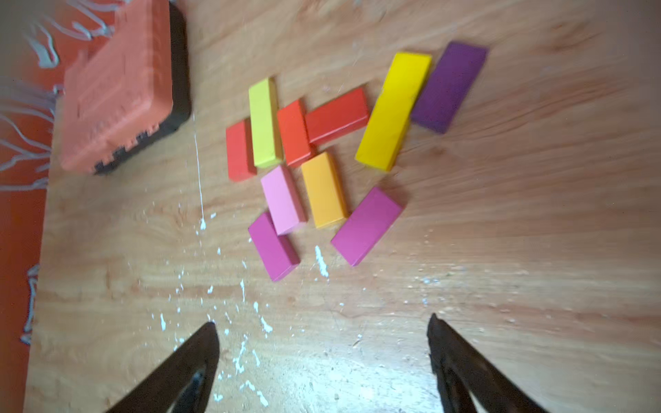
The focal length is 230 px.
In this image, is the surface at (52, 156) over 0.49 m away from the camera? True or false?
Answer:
true
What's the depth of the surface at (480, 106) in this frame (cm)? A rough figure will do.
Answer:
18 cm
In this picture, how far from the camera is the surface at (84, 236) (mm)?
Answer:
469 mm
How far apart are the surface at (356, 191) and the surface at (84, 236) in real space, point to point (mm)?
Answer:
579 mm
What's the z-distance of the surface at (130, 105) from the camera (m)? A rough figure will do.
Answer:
0.32 m
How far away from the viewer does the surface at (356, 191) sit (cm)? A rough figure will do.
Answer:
22 cm
